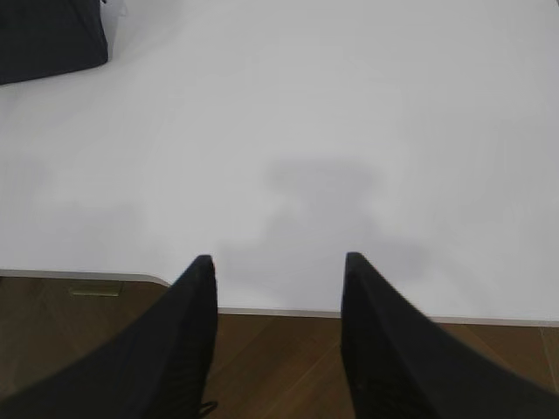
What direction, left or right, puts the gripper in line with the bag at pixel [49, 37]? Left
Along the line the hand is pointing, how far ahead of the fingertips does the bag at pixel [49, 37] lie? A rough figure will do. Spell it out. Fifteen inches
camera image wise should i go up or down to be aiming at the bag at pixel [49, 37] Up
